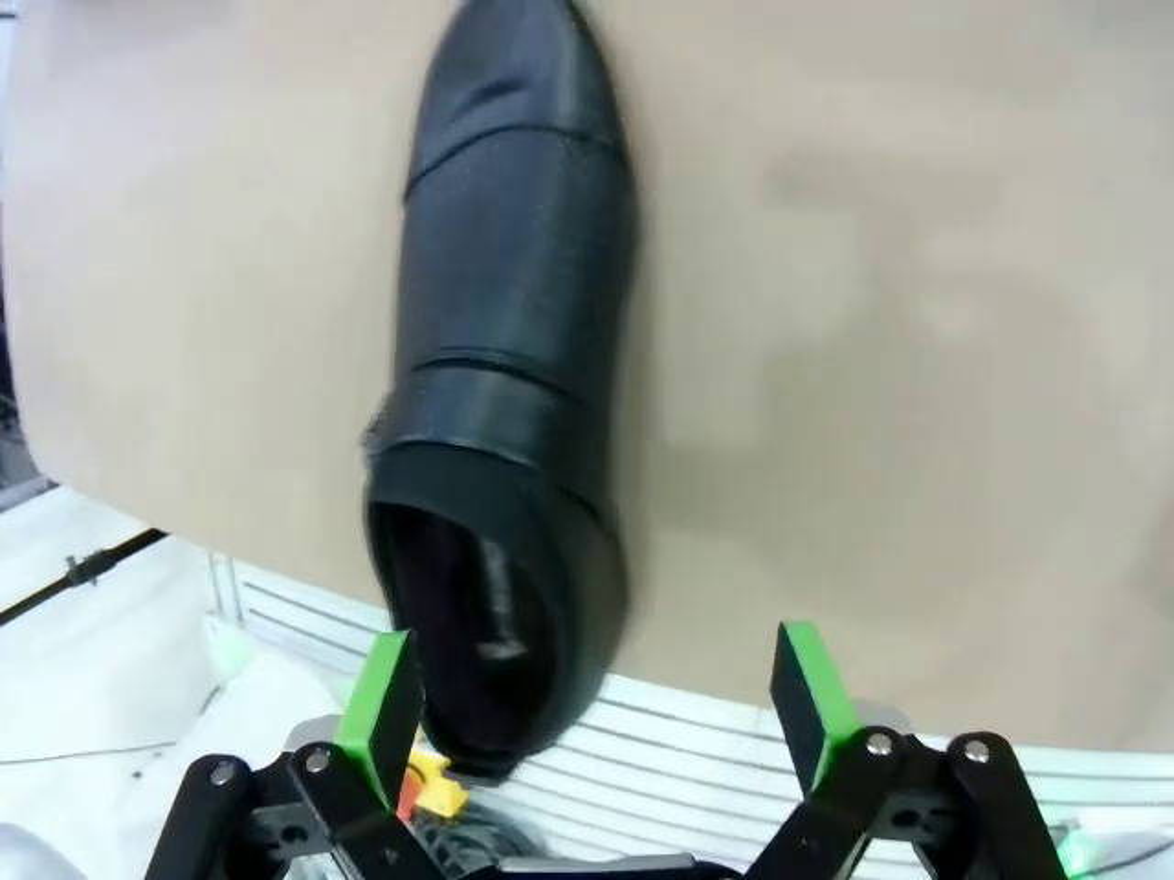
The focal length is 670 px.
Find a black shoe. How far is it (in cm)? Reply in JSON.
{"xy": [490, 523], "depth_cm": 16.8}
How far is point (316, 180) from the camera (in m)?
0.255
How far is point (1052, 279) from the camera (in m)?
0.180
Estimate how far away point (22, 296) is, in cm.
36.4
